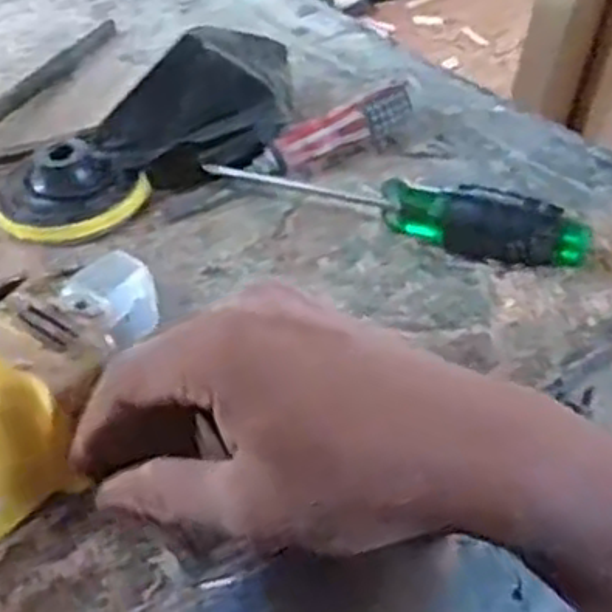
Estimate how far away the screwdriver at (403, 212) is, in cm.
50.2
